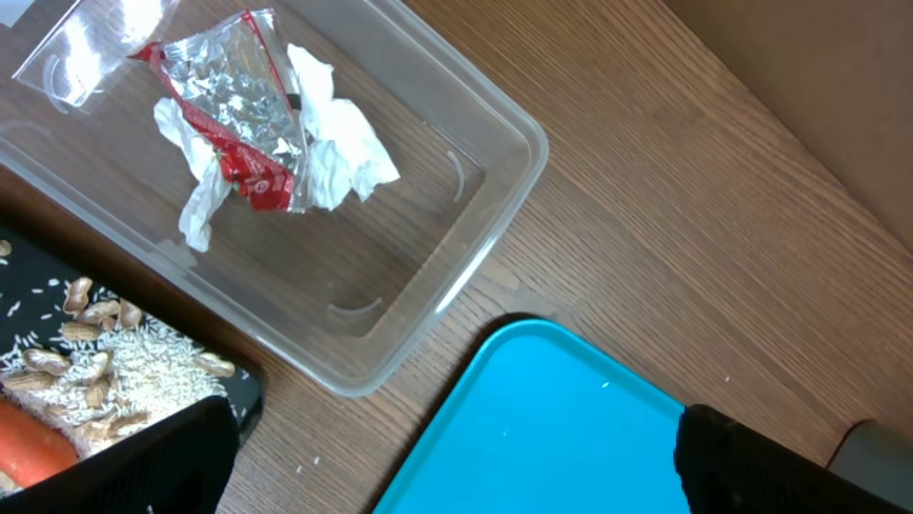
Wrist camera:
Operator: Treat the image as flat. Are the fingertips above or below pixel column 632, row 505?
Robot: Above
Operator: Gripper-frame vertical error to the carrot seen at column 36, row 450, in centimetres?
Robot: Down 16.0 cm
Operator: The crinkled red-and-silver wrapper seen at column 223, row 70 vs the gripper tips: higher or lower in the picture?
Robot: Higher
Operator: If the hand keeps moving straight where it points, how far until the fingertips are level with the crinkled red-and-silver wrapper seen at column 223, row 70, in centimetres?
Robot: Roughly 22.0 cm
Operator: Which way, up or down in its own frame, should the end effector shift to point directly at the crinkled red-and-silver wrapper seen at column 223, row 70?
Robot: Up
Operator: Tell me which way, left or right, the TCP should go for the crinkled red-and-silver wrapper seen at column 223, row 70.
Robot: Left
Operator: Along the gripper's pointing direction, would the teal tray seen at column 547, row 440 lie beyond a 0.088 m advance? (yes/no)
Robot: Yes
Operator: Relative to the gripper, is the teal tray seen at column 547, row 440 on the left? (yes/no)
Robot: No
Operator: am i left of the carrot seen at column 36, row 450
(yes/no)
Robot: No
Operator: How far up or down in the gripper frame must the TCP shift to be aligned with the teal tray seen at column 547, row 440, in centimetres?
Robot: Down 21.8 cm
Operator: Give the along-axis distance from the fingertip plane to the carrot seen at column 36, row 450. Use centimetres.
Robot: Roughly 13.1 cm
